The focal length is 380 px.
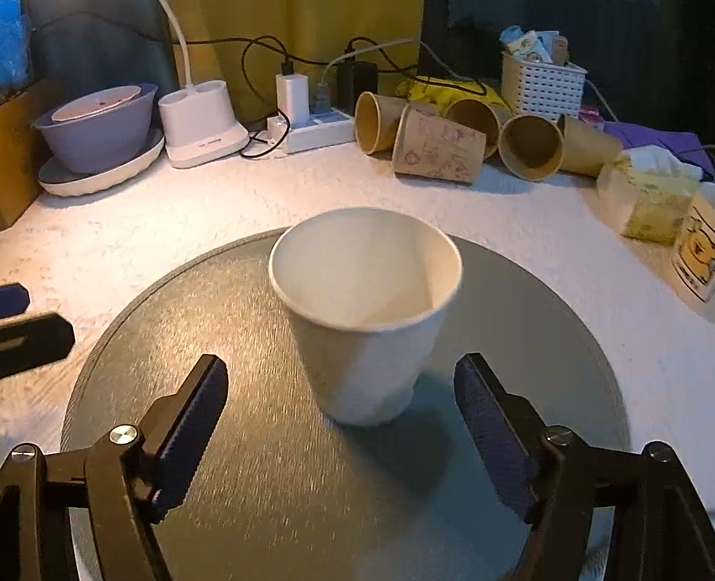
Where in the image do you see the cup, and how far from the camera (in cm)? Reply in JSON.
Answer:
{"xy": [368, 328], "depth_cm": 11.4}

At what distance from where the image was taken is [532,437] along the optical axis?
7.8 centimetres

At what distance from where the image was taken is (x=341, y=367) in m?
0.14

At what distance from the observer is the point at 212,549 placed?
0.12 metres

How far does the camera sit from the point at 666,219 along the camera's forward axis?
0.858ft

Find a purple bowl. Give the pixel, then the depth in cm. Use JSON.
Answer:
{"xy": [99, 133], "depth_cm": 31.3}

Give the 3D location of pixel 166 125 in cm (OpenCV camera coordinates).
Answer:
(-23.4, -19.7, 39.1)

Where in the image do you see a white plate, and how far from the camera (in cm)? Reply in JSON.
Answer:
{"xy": [99, 177], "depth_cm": 32.5}

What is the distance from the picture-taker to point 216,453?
0.16 metres

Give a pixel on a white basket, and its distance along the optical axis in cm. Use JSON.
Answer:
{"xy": [544, 90], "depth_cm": 39.0}

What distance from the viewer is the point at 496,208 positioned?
326 mm

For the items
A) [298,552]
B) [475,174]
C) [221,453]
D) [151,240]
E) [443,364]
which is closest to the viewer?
[298,552]

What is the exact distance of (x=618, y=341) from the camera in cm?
20.9

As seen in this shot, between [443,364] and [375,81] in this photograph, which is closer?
[443,364]

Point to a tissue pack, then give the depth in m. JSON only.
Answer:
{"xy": [649, 205], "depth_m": 0.260}

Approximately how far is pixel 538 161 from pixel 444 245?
30.6cm

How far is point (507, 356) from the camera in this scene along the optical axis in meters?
0.20

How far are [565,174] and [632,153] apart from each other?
106 millimetres

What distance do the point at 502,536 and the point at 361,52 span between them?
0.47 metres

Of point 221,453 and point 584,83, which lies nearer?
point 221,453

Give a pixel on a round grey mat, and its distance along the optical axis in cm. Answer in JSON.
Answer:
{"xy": [247, 471], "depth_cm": 15.5}

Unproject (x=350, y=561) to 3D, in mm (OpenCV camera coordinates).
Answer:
(-2, 111, 126)

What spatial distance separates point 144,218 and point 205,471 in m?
0.25
